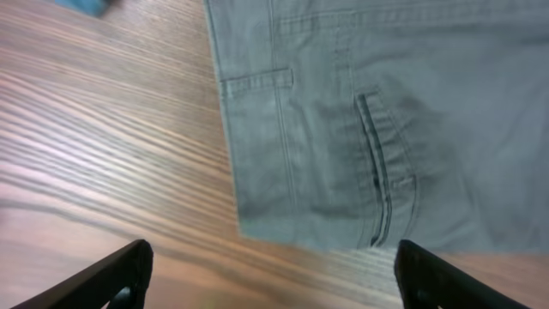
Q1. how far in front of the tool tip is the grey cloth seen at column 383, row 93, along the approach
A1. 152mm

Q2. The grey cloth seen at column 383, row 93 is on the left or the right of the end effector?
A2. right

